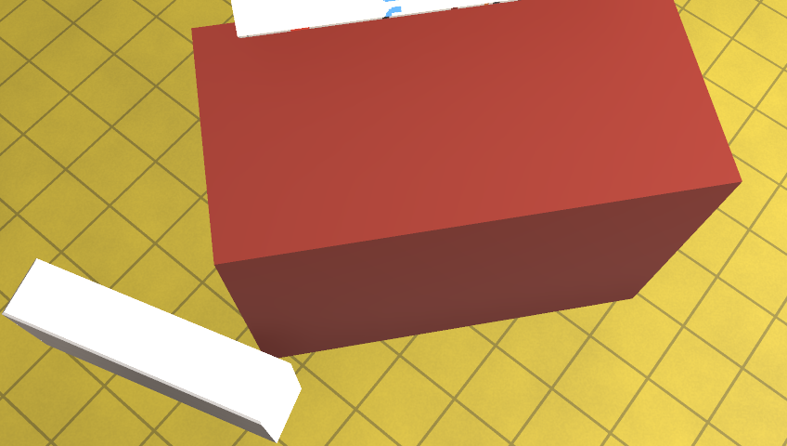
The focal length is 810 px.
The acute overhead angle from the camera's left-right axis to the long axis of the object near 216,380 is 22 degrees.
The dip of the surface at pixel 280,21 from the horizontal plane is 45 degrees.
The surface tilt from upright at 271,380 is 90 degrees.
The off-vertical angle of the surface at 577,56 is 90 degrees.
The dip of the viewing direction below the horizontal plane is 67 degrees.
